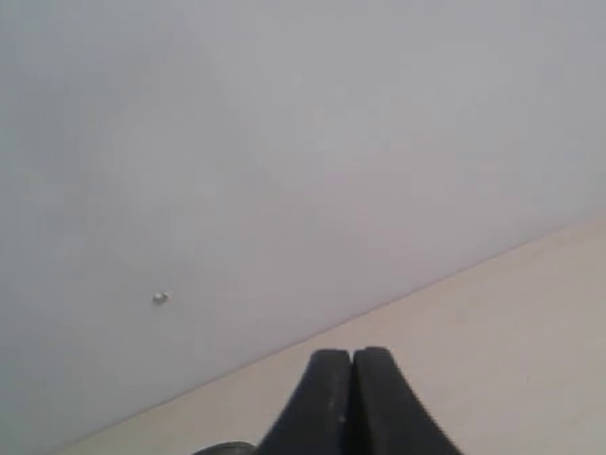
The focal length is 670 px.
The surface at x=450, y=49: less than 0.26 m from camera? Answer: No.
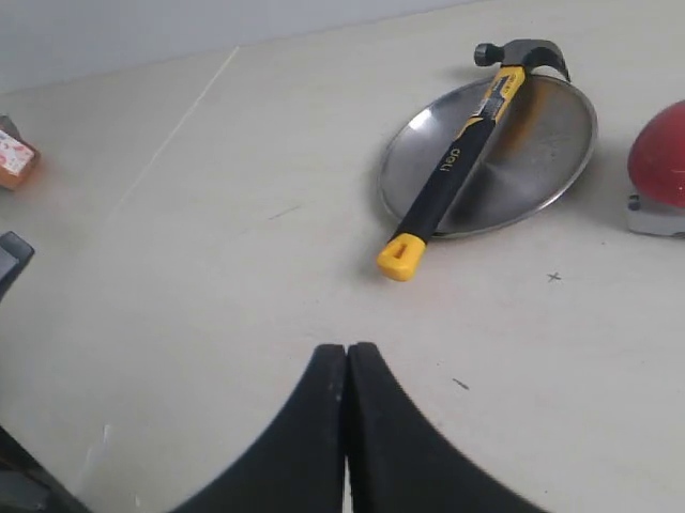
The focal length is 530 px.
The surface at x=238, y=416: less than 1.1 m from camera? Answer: Yes.
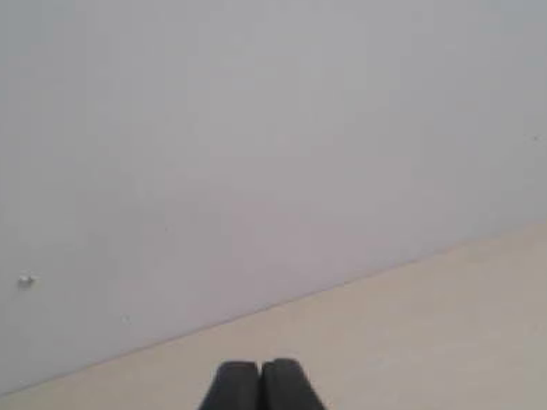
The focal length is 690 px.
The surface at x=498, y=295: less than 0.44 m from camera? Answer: No.
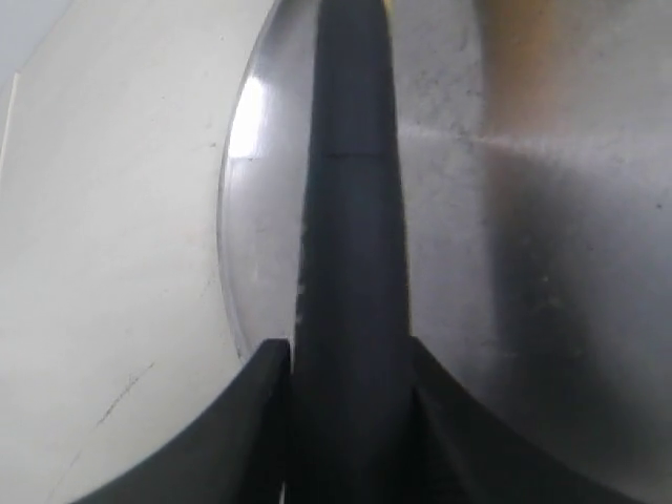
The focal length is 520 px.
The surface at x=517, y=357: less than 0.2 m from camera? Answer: Yes.
